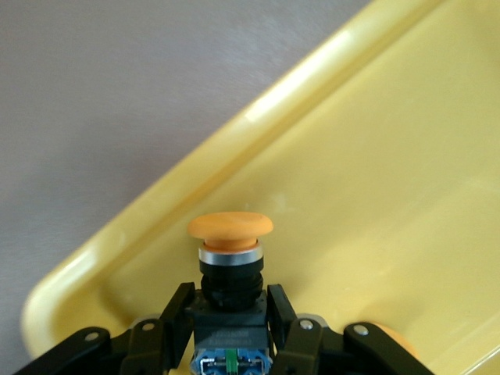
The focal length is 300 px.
What is the camera-relative position of the orange-yellow-capped button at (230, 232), in cm, with the axes x right, y forward, z up? [-0.9, 13.1, -1.9]
